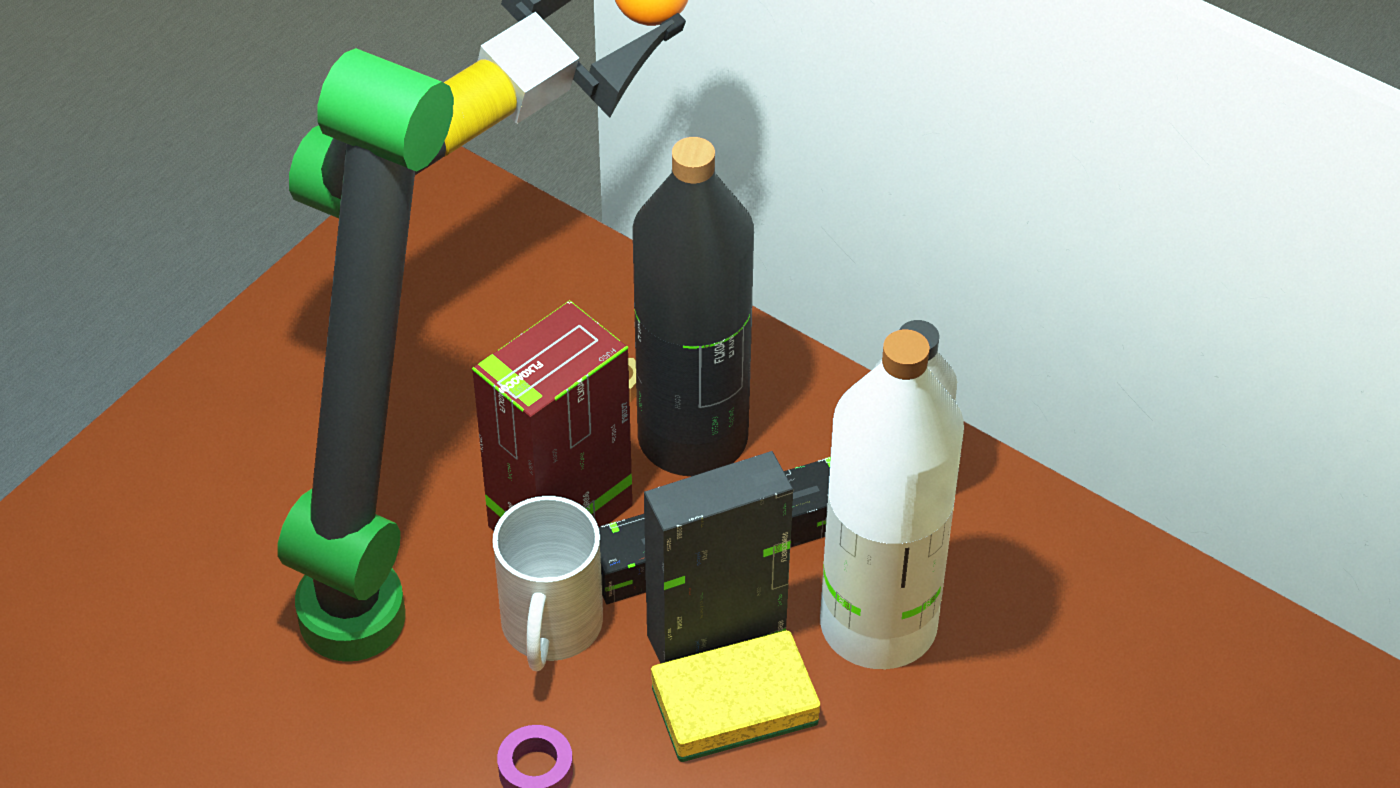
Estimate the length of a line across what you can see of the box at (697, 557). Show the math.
True size ≈ 10.5 cm
Edge pixels: (645, 559), (789, 555)
Apparent size = sqrt((789 - 645)^2 + (559 - 555)^2) = 144 px
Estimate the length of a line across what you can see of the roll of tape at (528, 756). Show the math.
True size ≈ 5.2 cm
Edge pixels: (497, 756), (571, 756)
Apparent size = 571 - 497 = 74 px
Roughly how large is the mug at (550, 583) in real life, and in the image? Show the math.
True size ≈ 12.1 cm
Edge pixels: (542, 497), (558, 659)
Apparent size = sqrt((558 - 542)^2 + (659 - 497)^2) = 163 px
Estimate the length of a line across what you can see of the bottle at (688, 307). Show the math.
True size ≈ 8.6 cm
Edge pixels: (634, 307), (751, 307)
Apparent size = 751 - 634 = 117 px
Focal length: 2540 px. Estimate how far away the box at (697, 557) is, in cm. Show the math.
Distance = focal length * true size / apparent size = 2540 * 10.5 / 144 = 185.2 cm
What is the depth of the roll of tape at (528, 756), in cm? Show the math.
Distance = focal length * true size / apparent size = 2540 * 5.2 / 74 = 178.5 cm
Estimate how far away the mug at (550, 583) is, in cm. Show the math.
Distance = focal length * true size / apparent size = 2540 * 12.1 / 163 = 188.6 cm
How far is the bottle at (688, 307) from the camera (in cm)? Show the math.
Distance = focal length * true size / apparent size = 2540 * 8.6 / 117 = 186.7 cm
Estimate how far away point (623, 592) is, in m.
1.896
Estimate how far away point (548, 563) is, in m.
1.899
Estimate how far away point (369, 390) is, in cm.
172.3
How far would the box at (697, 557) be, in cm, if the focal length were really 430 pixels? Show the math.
Distance = focal length * true size / apparent size = 430 * 10.5 / 144 = 31.4 cm
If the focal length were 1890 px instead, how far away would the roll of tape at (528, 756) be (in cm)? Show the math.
Distance = focal length * true size / apparent size = 1890 * 5.2 / 74 = 132.8 cm
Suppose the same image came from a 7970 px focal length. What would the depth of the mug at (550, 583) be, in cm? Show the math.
Distance = focal length * true size / apparent size = 7970 * 12.1 / 163 = 591.6 cm
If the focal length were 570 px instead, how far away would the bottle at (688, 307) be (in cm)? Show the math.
Distance = focal length * true size / apparent size = 570 * 8.6 / 117 = 41.9 cm
